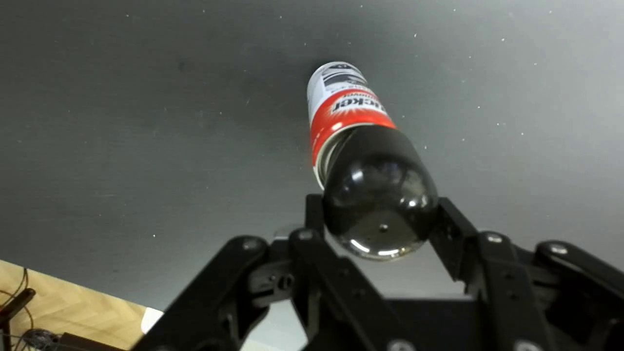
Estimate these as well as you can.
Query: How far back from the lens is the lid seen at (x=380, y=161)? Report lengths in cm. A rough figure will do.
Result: About 14 cm.
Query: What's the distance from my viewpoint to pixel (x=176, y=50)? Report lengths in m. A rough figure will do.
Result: Maybe 0.32 m.
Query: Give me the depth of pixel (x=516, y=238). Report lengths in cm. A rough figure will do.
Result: 38 cm or so.
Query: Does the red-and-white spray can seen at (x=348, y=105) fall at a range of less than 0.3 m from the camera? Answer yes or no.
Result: Yes.
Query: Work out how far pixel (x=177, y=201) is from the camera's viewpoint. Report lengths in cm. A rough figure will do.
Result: Approximately 40 cm.
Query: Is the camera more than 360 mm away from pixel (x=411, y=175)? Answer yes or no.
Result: No.
